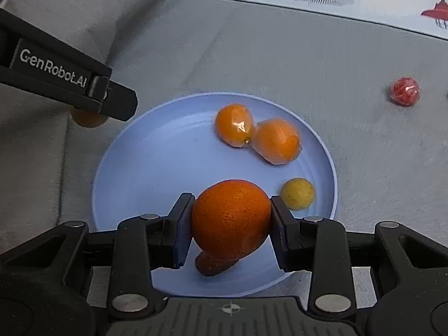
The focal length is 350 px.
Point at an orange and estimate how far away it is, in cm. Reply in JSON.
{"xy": [231, 220], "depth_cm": 12.0}
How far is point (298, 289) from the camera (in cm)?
22.7
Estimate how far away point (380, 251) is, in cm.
8.3
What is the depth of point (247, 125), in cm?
30.7
